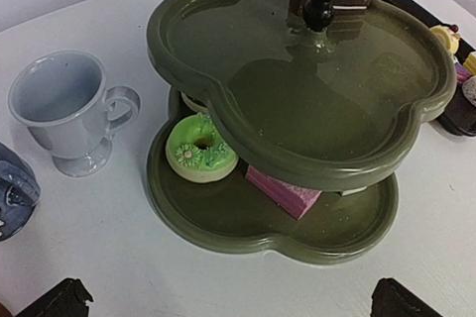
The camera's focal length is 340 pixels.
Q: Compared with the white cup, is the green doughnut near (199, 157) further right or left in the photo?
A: right
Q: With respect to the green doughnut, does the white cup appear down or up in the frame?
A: up
